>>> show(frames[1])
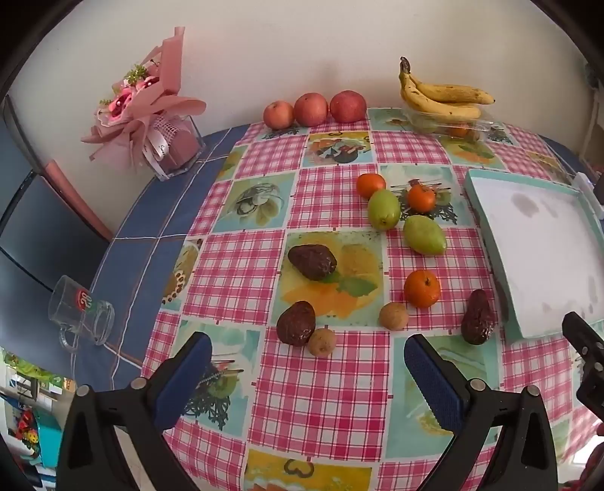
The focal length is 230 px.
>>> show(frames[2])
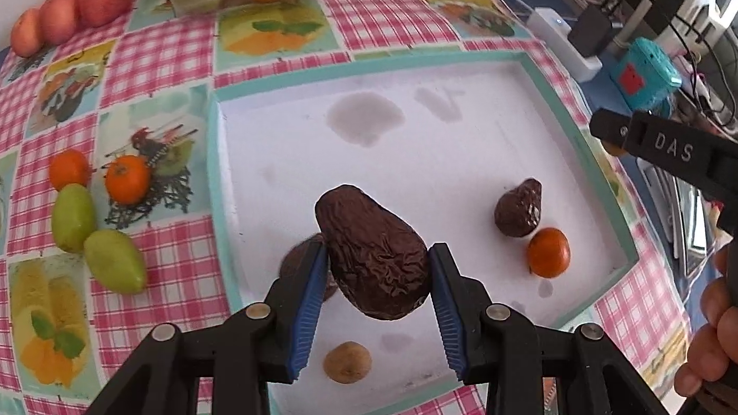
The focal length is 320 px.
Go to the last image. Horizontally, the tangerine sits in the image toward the left.
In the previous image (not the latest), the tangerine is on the right.
